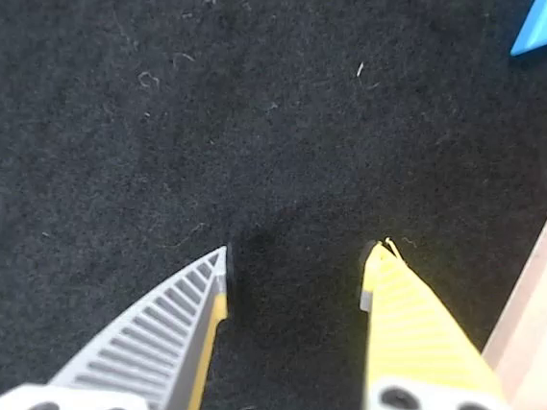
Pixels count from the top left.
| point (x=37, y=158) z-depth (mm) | 125 |
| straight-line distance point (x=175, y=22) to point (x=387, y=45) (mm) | 62 |
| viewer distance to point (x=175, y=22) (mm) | 124 |
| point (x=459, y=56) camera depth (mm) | 130 |
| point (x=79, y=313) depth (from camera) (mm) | 130 |
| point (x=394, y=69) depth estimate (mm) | 129 |
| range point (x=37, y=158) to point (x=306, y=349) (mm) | 98 |
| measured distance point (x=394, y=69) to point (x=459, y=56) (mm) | 19 |
